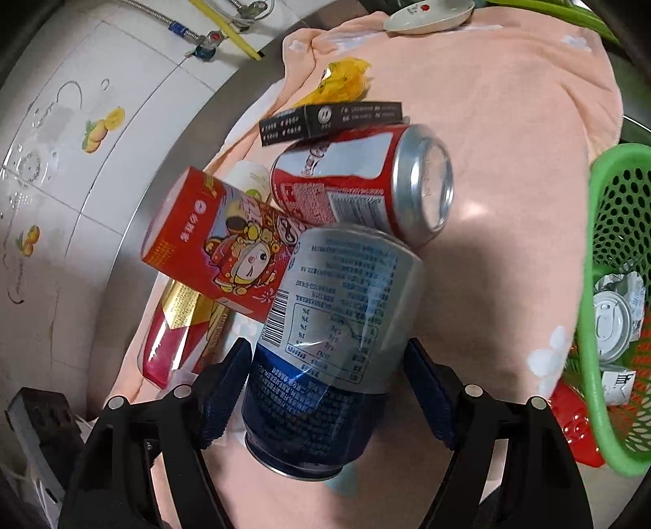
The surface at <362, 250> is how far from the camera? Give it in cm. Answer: 9.0 centimetres.
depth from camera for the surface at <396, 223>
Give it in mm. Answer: 106 millimetres.
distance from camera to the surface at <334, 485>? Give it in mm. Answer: 115 millimetres.
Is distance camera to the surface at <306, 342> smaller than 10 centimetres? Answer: Yes.
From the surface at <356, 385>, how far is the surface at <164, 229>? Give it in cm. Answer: 10.1 centimetres.
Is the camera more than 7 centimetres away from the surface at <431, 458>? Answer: Yes.
